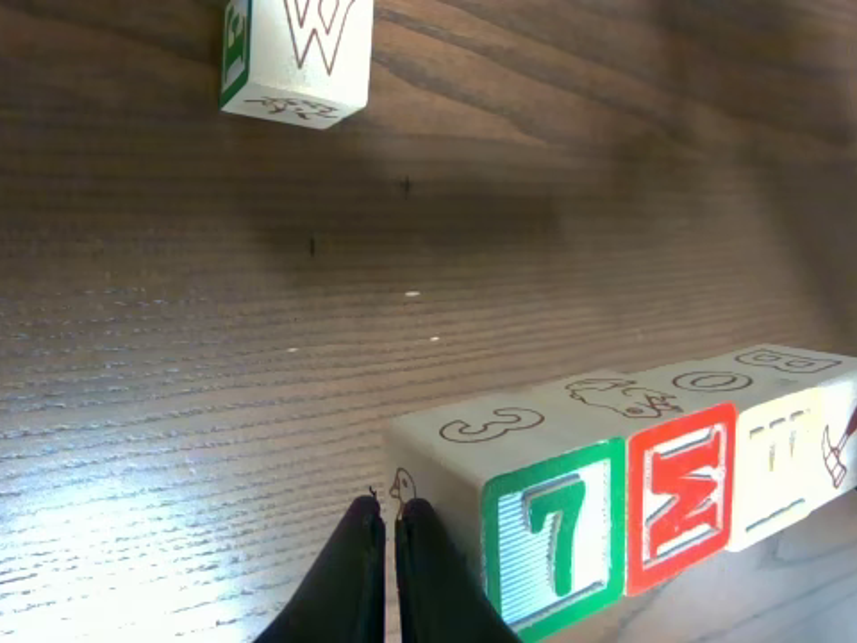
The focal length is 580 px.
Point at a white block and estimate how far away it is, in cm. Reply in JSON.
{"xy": [295, 41], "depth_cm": 13.6}
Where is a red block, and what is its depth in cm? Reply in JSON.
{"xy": [681, 454], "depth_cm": 9.6}
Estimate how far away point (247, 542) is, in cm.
17.4
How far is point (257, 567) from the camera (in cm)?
17.6
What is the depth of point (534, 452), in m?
0.09
